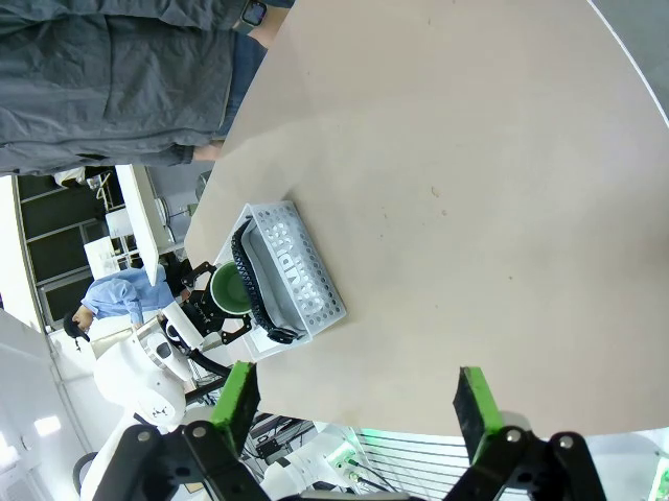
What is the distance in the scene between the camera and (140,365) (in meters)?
0.527

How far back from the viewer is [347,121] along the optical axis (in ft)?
1.265

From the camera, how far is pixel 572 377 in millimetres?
267

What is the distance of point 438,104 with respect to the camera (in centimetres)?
29.3

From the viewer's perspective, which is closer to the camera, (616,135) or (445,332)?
(616,135)

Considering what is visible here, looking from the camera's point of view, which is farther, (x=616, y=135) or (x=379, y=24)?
(x=379, y=24)

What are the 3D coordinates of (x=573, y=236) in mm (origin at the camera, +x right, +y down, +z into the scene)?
(178, -19, 237)

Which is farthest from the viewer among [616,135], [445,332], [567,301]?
[445,332]

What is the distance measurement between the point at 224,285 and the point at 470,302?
352 millimetres

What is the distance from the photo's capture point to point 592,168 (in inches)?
8.20

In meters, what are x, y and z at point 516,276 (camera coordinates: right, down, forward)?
(0.155, 0.011, 0.289)

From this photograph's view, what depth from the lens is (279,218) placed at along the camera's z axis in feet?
1.615

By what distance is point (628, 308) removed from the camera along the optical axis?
213mm

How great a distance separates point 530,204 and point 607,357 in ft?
0.452

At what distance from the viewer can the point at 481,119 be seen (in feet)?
0.876

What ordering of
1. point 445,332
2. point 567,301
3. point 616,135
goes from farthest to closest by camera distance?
point 445,332 > point 567,301 > point 616,135

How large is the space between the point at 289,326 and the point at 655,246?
17.39 inches

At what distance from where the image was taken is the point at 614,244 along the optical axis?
21.1 centimetres

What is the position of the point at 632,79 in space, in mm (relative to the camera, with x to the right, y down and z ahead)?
(187, -113, 159)

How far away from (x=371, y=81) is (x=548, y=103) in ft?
0.582

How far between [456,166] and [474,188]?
2.5 centimetres

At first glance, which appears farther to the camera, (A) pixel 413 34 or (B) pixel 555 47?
(A) pixel 413 34

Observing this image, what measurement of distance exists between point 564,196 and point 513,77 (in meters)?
0.093
